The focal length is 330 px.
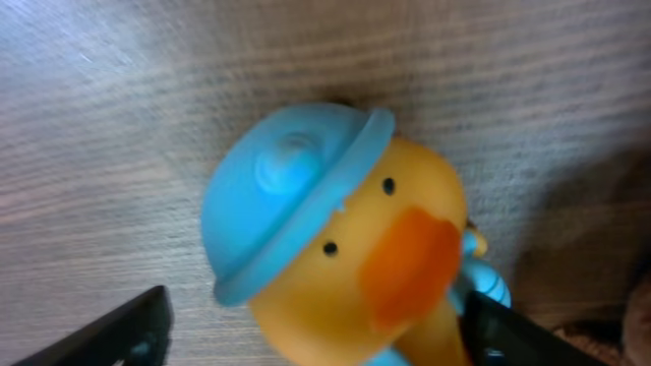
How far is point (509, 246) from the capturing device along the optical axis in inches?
4.35

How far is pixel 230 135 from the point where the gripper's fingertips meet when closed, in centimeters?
5.5

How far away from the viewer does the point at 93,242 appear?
119 mm

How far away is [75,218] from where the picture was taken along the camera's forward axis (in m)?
0.11

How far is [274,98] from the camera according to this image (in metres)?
0.09

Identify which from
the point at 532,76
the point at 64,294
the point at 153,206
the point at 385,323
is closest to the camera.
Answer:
the point at 385,323

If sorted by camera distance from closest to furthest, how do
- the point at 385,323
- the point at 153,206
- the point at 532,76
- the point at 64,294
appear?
the point at 385,323
the point at 532,76
the point at 153,206
the point at 64,294

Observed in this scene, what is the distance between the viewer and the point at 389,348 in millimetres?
69

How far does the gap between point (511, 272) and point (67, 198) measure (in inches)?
6.10

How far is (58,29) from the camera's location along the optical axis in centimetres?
8.4

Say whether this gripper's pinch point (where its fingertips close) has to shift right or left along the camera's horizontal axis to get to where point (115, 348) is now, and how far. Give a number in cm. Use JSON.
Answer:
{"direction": "left", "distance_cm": 4.4}

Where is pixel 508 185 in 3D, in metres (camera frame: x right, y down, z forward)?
(0.056, 0.001, 0.099)

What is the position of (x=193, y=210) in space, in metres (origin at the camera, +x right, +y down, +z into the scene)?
(-0.043, 0.010, 0.109)

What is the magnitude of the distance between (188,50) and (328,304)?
2.79 inches

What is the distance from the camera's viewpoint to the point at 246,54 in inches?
3.33

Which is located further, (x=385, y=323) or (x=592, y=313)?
(x=592, y=313)

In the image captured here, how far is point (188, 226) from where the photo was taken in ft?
0.37

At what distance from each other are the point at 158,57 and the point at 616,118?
123 millimetres

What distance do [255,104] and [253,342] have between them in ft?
0.34

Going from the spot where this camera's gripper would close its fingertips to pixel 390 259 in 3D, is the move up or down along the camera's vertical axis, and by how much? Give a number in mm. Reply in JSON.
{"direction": "up", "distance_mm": 20}

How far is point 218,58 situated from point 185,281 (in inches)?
3.35

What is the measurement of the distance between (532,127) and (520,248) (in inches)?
1.72

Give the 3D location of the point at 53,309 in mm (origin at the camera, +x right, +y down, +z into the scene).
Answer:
(-114, 54, 139)

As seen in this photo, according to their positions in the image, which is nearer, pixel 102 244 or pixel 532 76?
pixel 532 76

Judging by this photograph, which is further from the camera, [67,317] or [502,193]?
[67,317]

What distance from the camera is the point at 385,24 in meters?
0.08

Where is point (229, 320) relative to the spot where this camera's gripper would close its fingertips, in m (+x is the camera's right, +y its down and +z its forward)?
(-0.038, 0.023, 0.041)
